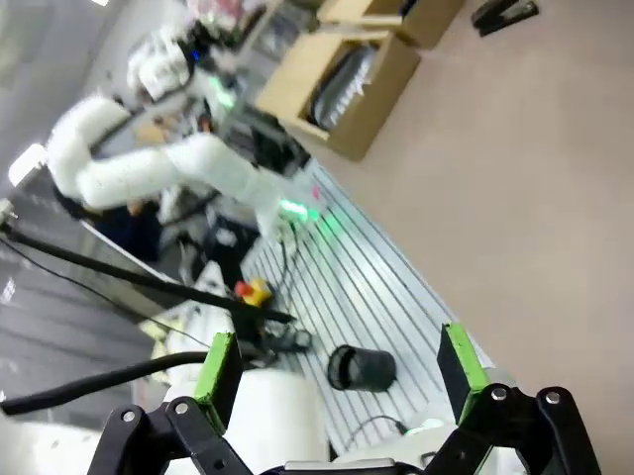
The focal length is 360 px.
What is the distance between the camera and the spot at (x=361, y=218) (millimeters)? The spot at (x=361, y=218) sits about 846 mm away.
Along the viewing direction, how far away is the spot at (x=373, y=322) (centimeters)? Looks like 70.6 cm.
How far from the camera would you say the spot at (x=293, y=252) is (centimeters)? The spot at (x=293, y=252) sits about 101.9 cm away.
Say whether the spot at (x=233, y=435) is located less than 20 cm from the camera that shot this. no
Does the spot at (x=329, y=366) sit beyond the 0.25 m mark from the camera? yes
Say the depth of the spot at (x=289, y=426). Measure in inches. Roughly 10.3 in.
